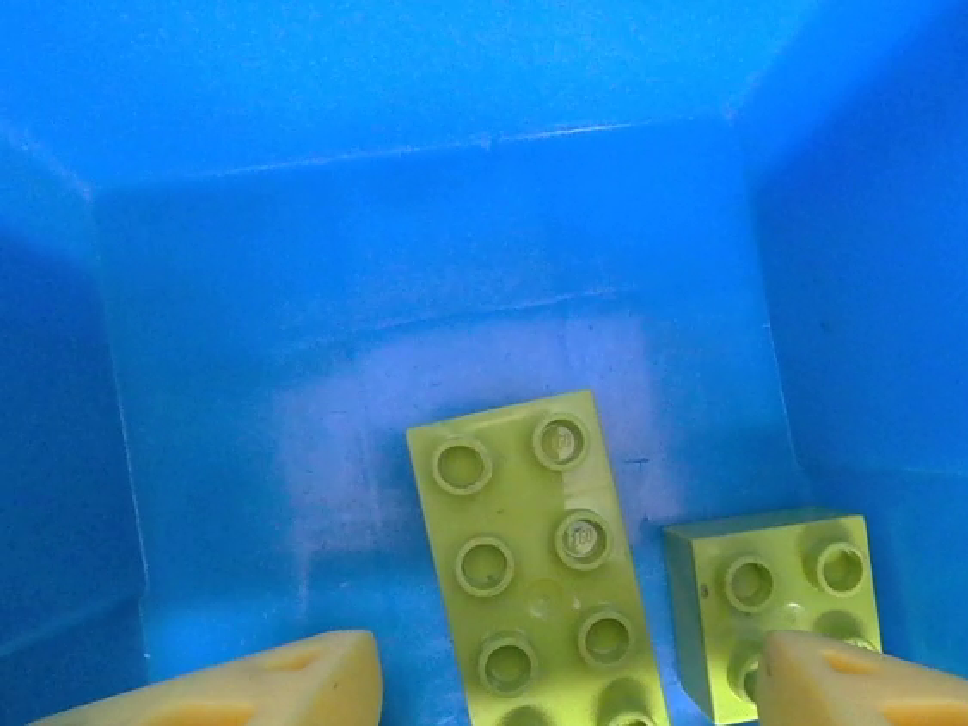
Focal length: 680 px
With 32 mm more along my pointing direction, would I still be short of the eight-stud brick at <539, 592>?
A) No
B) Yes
A
